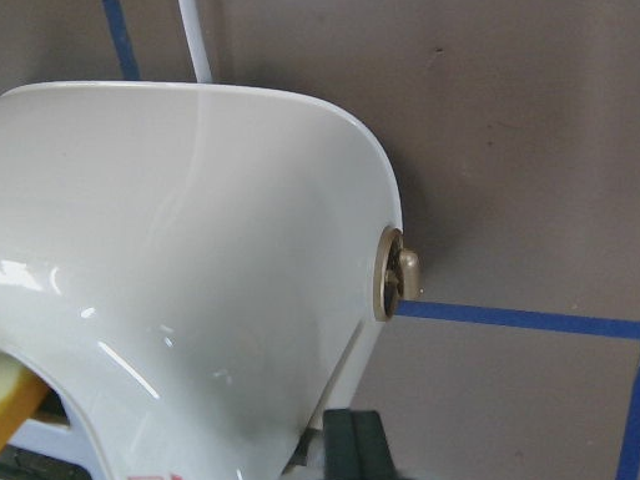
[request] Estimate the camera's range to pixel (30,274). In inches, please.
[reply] Roughly 5.7 in.
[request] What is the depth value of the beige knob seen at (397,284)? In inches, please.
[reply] Roughly 9.3 in.
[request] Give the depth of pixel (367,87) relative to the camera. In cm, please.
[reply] Roughly 24.7 cm.
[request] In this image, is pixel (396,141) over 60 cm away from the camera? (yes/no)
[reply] No.
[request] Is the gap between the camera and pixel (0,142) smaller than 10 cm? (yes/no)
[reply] No.
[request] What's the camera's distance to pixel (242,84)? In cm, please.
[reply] Roughly 26.6 cm.
